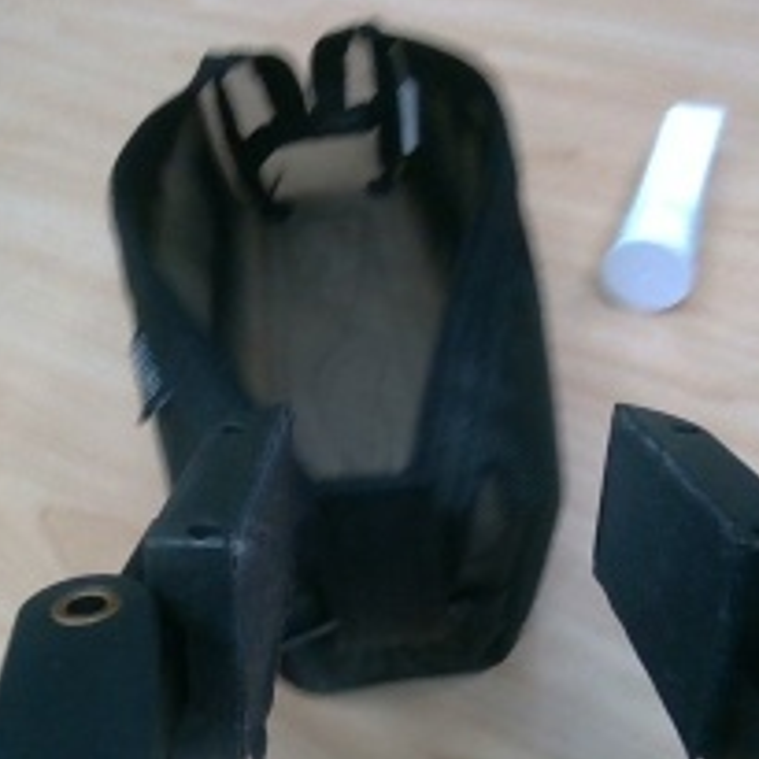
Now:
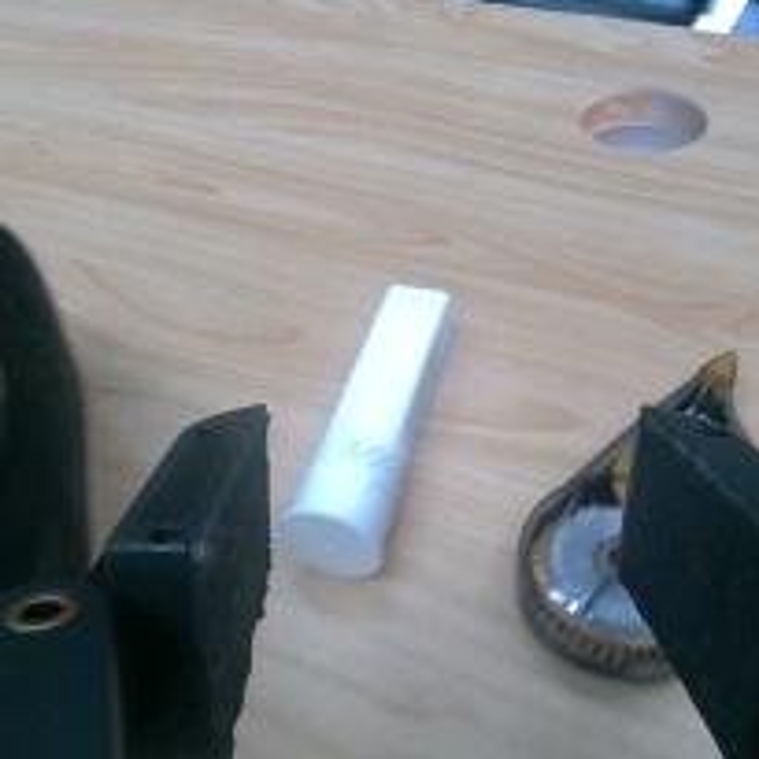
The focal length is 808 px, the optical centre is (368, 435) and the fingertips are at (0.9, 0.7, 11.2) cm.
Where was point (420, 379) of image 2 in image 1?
[709, 168]
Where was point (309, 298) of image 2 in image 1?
[579, 130]
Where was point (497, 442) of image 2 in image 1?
out of view
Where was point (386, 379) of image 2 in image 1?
[684, 163]
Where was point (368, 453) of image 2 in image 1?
[681, 208]
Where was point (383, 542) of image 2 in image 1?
[691, 278]
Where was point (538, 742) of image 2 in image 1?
out of view
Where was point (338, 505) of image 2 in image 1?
[663, 236]
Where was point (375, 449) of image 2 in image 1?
[686, 207]
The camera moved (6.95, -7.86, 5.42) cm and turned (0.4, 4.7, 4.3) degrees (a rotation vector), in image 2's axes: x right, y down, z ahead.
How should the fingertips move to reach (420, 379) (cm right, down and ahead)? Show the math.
In image 1: (709, 168)
Lens distortion: small
Corrected for the turn = (709, 168) rotated by (-0.4, -4.7, -4.3) degrees = (613, 160)
Disparity in y = 160 - 379 = -219 px
Pixels from centre = 160 - 435 = -275 px
Depth = (focal length · move down - pixels from centre · move ahead) / disparity = (808 · (-7.86) - (-275) · 5.42) / (-219) = (-6350.88 - (-1490.5)) / (-219) = -4860.38 / (-219) = 22.2 cm
Right of the camera = (x - centre x) · depth / focal length = (420 - 368) · 22.2 / 808 = 1.4 cm
Down from the camera = (y - centre y) · depth / focal length = (379 - 435) · 22.2 / 808 = -1.5 cm
From the fingertips = (right, down, depth) - fingertips = (1.4, -1.5, 22.2) - (0.9, 0.7, 11.2) = (0.5, -2.2, 11.0) cm
Is that point where the fingertips would close? no
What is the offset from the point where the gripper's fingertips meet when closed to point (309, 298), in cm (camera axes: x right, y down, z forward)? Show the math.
In image 1: (579, 130)
Lens distortion: small
Corrected for the turn = (579, 130) rotated by (-0.4, -4.7, -4.3) degrees = (487, 129)
Disparity in x = 487 - 309 = 178 px
Pixels from centre = 487 - 368 = 119 px
Depth = (focal length · move right - pixels from centre · move ahead) / disparity = (808 · 6.95 - 119 · 5.42) / 178 = (5615.6 - 644.98) / 178 = 4970.62 / 178 = 27.9 cm
Right of the camera = (x - centre x) · depth / focal length = (309 - 368) · 27.9 / 808 = -2.0 cm
Down from the camera = (y - centre y) · depth / focal length = (298 - 435) · 27.9 / 808 = -4.7 cm
From the fingertips = (right, down, depth) - fingertips = (-2.0, -4.7, 27.9) - (0.9, 0.7, 11.2) = (-2.9, -5.4, 16.7) cm
Is that point where the fingertips would close? no
